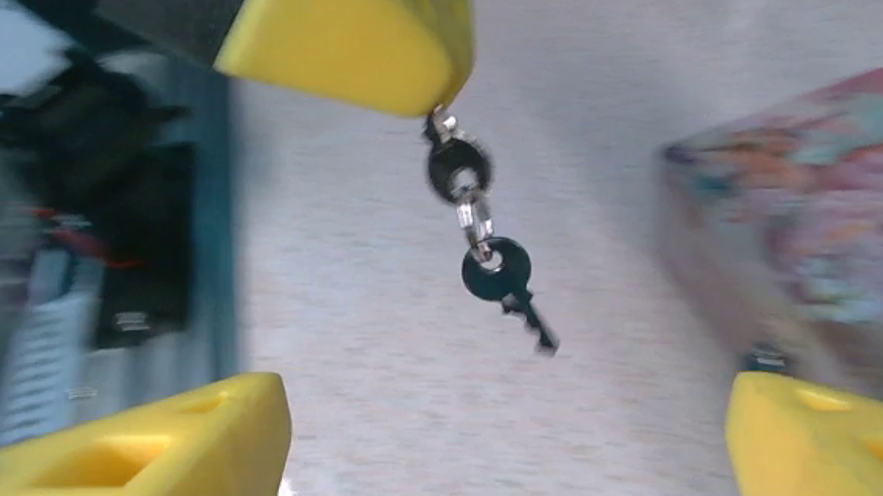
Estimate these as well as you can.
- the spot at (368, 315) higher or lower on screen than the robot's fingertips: Higher.
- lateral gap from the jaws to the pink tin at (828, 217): Right: 6 inches.
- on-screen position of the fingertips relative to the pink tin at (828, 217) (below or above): Below.
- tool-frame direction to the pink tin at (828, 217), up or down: Down.
